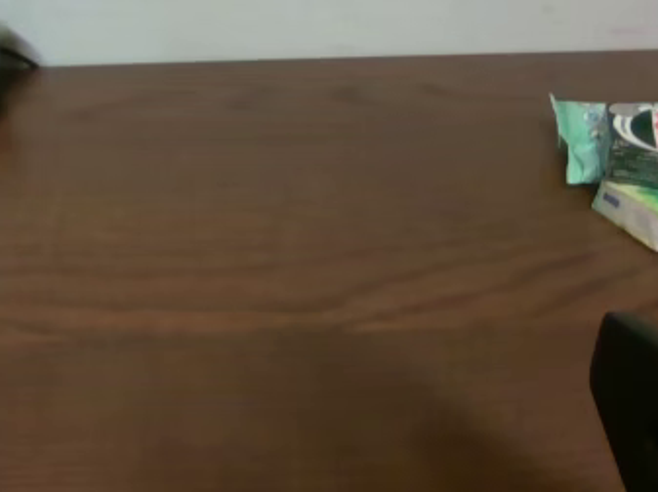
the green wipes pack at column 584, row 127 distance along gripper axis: 33.4 centimeters
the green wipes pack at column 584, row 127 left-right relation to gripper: Right
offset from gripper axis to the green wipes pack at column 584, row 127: Right: 22.8 centimeters, then down: 9.4 centimeters
